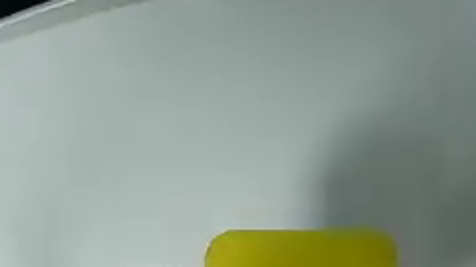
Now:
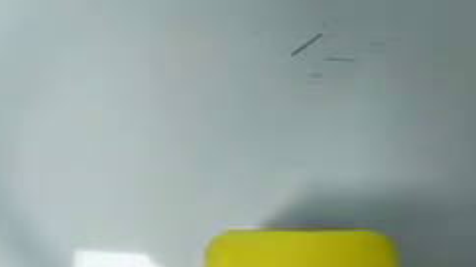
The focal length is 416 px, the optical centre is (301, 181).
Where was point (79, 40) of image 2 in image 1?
out of view
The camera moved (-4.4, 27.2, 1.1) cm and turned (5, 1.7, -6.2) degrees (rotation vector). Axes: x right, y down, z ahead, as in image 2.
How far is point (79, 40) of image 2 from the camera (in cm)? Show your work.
Match in image 1: out of view, so can't triangulate
Depth by eye ≈ 15.2 cm
